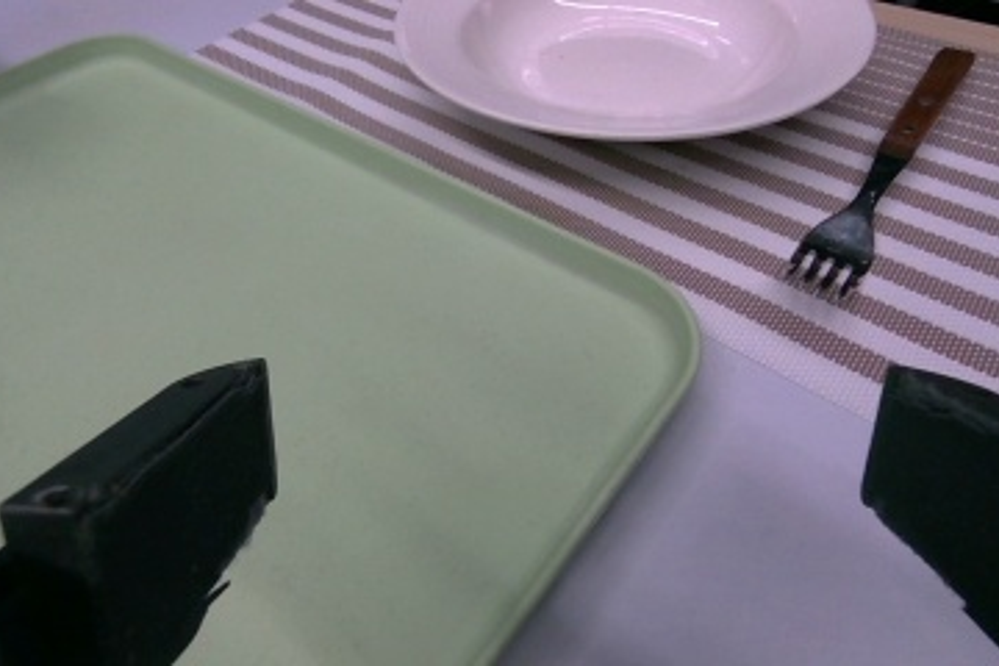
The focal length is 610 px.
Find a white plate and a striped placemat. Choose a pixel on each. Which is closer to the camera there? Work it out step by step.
White plate: pixel (636, 70), depth ≈ 28.9 cm
Striped placemat: pixel (972, 309), depth ≈ 19.7 cm
Comparison: 19.7 < 28.9
Answer: striped placemat
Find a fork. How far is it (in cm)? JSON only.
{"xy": [836, 245], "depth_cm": 21.3}
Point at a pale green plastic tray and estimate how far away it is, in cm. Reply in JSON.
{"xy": [170, 231], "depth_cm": 24.2}
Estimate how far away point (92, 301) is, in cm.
22.1
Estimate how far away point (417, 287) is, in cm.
21.4
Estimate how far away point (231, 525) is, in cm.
7.4
